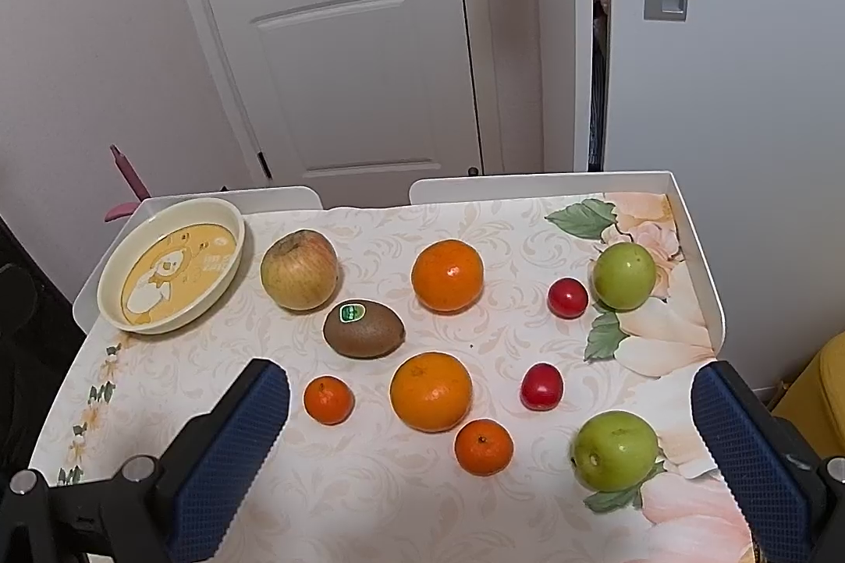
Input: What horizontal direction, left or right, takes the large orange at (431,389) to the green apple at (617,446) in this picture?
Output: right
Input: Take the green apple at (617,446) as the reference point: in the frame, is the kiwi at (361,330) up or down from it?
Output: up
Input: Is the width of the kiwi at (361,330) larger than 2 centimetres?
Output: yes
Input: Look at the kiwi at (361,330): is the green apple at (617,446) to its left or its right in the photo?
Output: right
